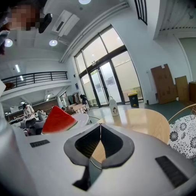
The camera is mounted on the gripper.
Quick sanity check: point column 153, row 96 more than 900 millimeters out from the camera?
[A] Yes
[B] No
A

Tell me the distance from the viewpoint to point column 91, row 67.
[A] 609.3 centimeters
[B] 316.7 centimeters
B

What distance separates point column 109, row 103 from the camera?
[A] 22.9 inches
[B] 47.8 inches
A

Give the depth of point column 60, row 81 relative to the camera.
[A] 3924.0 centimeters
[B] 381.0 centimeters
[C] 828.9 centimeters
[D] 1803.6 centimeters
B

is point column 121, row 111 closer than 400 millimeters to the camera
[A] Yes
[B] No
B

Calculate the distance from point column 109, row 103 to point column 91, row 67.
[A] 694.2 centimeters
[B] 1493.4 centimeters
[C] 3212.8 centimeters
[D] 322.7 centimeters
D

